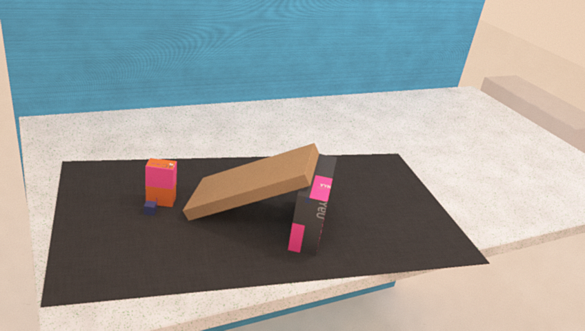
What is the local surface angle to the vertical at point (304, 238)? 0 deg
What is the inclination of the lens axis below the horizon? 31 deg
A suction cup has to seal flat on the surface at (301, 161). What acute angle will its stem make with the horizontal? 58 deg
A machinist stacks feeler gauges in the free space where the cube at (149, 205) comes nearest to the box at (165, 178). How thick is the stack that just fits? 0.012m
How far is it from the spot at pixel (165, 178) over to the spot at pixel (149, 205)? 0.051m
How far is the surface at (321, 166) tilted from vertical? 90 deg
